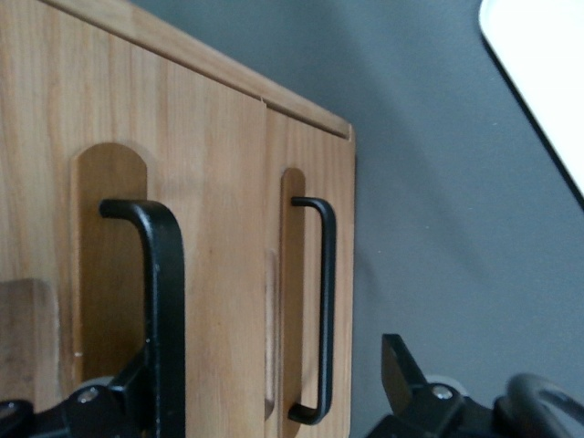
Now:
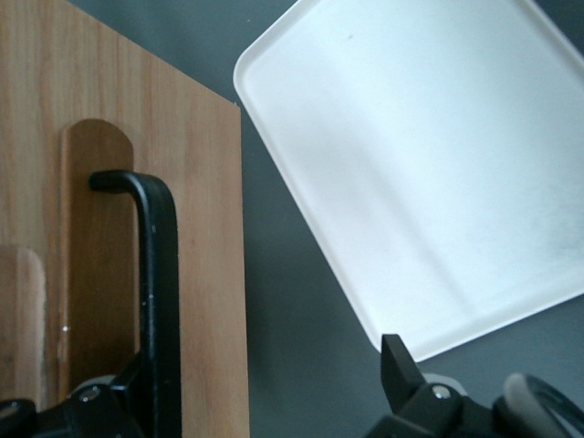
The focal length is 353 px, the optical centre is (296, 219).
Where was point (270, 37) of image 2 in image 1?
out of view
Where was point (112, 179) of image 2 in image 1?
moved
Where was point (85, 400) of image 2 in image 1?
on the gripper
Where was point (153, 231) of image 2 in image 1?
moved
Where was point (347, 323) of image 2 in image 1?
out of view
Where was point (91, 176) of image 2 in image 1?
moved
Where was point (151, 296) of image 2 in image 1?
moved
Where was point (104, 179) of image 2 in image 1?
moved
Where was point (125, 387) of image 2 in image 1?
on the gripper
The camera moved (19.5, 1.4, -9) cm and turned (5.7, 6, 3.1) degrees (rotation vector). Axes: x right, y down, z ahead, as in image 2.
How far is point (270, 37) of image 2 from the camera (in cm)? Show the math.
Match in image 1: out of view, so can't triangulate
Estimated depth ≈ 41.2 cm
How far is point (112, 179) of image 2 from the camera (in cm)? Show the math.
Match in image 1: it moved, so can't triangulate
Estimated depth ≈ 13.7 cm
